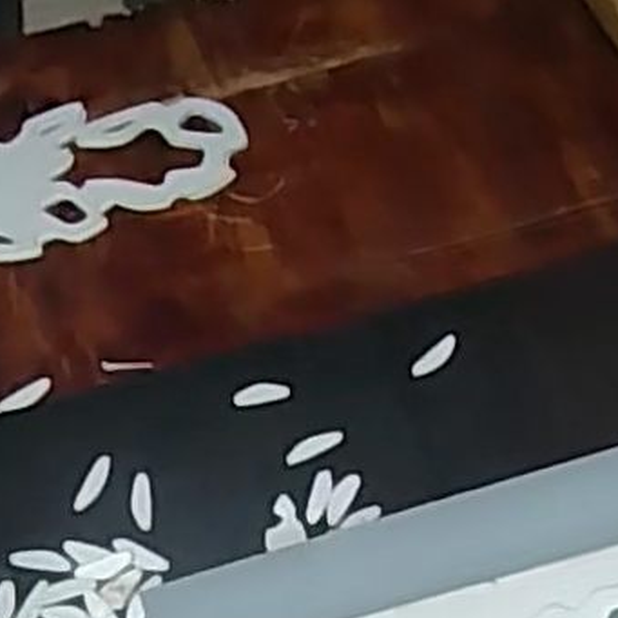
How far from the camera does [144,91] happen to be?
0.77 meters

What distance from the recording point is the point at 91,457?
606mm

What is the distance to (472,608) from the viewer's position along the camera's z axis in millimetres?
512

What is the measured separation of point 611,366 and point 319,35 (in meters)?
0.34

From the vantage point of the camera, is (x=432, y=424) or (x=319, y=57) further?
(x=319, y=57)

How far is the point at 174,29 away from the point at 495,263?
30.2 cm

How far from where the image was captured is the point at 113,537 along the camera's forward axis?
0.58 metres

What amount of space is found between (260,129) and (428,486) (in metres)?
0.29

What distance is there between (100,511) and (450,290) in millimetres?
229

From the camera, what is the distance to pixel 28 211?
2.363ft

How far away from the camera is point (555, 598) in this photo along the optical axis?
20.10 inches

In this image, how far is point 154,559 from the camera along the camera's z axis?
575 mm

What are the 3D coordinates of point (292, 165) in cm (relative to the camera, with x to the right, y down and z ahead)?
(-1.0, -9.0, 71.7)

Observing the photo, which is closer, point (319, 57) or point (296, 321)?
point (296, 321)

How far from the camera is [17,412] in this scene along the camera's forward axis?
638mm

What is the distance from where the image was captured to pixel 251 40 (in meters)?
0.79

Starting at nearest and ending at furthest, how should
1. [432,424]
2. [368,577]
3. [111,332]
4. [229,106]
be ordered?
[368,577] < [432,424] < [111,332] < [229,106]

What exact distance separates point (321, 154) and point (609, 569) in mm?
326

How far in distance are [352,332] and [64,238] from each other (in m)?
0.20

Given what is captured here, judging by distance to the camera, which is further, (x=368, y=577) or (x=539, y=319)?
(x=539, y=319)

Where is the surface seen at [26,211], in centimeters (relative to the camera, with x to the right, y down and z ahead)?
(-17.6, -6.1, 72.0)

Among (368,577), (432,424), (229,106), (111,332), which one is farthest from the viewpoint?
(229,106)

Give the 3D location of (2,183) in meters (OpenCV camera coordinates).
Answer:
(-0.194, -0.079, 0.734)
